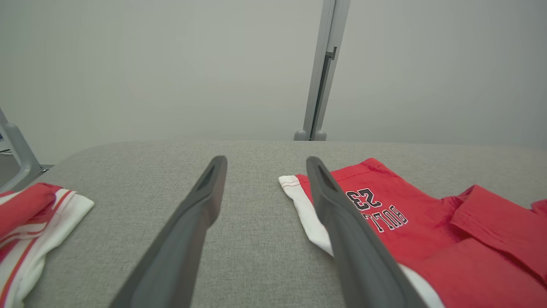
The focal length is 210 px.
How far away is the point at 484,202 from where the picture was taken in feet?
0.683

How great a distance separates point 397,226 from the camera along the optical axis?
217 mm

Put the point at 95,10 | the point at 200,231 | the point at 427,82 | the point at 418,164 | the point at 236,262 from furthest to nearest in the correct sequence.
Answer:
the point at 427,82 → the point at 95,10 → the point at 418,164 → the point at 236,262 → the point at 200,231

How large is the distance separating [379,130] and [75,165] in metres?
0.806

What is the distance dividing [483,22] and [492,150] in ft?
1.318

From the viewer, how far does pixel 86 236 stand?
8.01 inches

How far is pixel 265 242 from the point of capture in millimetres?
203

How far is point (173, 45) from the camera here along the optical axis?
1.822 ft

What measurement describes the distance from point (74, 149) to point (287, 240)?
884 millimetres

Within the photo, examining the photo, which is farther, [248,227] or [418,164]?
[418,164]

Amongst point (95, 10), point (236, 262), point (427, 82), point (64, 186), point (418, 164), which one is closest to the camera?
point (236, 262)

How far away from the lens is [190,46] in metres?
0.559

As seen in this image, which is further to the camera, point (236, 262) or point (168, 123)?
point (168, 123)

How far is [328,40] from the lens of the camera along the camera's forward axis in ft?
1.882

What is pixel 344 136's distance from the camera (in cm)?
73.5

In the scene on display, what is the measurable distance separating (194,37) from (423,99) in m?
0.727

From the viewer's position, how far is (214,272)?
0.178m

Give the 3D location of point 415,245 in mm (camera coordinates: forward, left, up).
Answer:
(198, -140, -95)

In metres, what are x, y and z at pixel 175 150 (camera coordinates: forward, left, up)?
(0.355, 0.165, -0.003)

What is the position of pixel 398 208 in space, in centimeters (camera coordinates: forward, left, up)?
(24.1, -14.9, -7.0)

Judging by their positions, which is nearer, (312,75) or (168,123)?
(312,75)

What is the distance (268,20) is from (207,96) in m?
0.278

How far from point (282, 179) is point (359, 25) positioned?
0.514 meters
